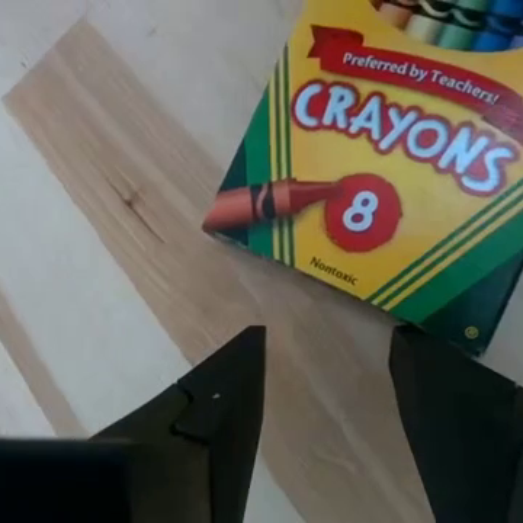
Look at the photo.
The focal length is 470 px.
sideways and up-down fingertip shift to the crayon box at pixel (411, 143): Right: 2 centimetres, up: 4 centimetres.
